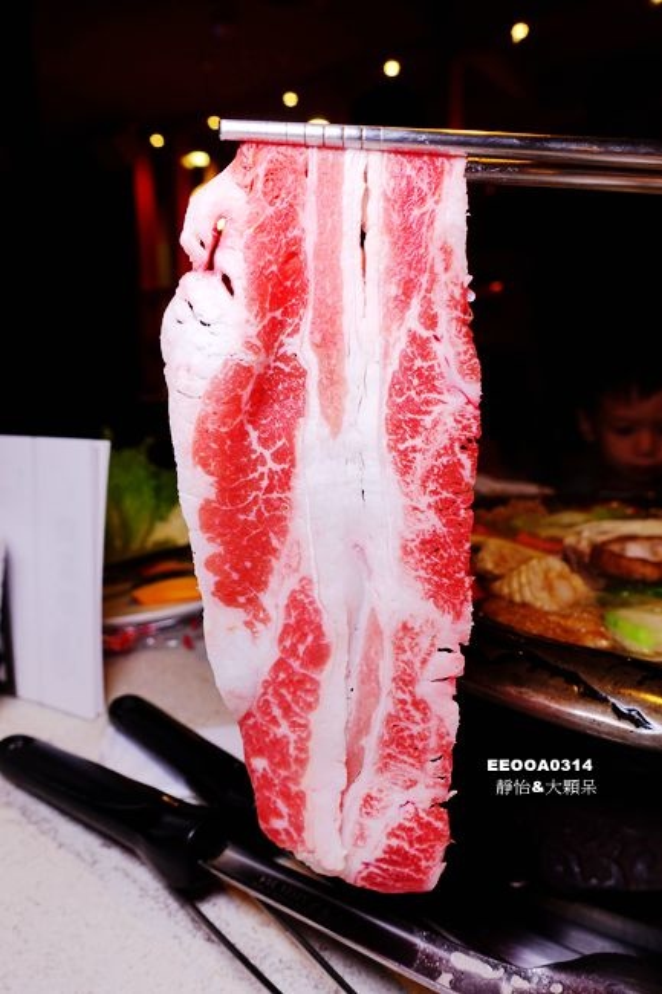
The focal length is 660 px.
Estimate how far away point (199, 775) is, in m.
0.34
